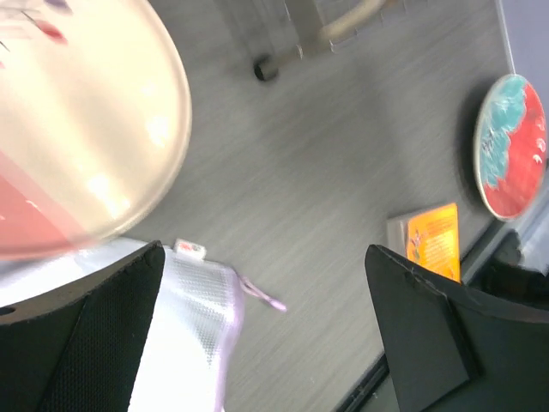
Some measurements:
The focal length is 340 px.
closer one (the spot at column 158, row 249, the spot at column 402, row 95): the spot at column 158, row 249
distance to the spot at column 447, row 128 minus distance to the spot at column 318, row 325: 9.6 centimeters
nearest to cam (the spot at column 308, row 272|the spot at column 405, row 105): the spot at column 308, row 272
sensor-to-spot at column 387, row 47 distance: 39.0 centimeters
